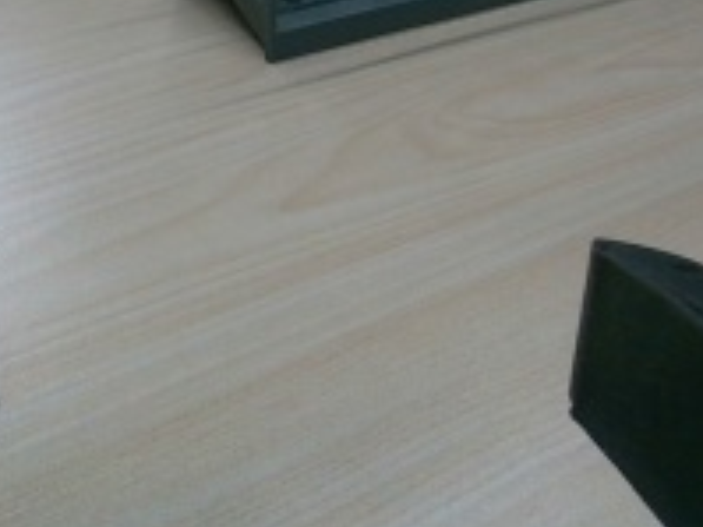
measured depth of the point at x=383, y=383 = 18.1 centimetres.
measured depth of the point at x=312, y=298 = 20.0 centimetres.
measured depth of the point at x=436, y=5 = 33.9 centimetres.
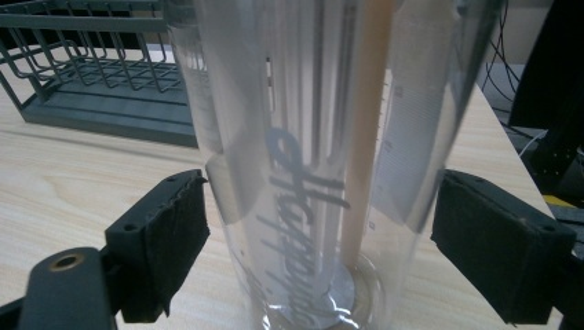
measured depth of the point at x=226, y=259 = 16.8 centimetres.
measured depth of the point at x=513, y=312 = 6.9 centimetres.
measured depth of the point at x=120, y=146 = 26.9 centimetres.
